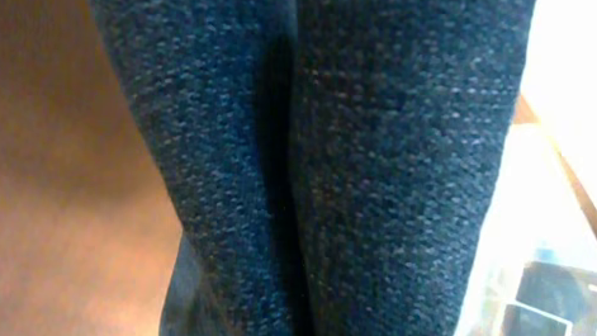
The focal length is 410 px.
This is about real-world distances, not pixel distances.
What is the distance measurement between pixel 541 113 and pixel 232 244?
2.658 feet

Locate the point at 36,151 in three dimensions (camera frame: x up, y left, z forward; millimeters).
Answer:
(10, 157, 263)

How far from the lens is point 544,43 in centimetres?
58.1

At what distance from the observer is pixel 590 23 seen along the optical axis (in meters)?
0.512

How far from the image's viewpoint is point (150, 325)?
1.008ft

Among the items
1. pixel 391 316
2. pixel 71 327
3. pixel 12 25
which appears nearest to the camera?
pixel 391 316

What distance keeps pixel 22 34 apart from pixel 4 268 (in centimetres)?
13.7

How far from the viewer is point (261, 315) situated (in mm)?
65

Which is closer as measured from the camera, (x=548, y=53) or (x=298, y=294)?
(x=298, y=294)

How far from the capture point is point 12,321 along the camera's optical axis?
0.858ft

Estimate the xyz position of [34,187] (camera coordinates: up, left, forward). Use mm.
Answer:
(-11, 158, 264)

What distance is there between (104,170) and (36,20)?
97mm

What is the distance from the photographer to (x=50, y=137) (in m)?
0.267

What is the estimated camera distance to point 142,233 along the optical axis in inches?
11.88

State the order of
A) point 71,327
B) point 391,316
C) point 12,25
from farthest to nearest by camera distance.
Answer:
1. point 71,327
2. point 12,25
3. point 391,316

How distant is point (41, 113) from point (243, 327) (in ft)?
0.831

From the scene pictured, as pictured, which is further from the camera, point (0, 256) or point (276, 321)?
point (0, 256)

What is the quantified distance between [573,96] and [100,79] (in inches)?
27.53

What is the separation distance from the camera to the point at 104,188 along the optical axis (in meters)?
0.286

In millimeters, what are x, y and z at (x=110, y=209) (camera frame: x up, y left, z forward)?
(-28, 124, 289)

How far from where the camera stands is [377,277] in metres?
0.057

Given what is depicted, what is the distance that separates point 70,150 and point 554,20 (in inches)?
23.63
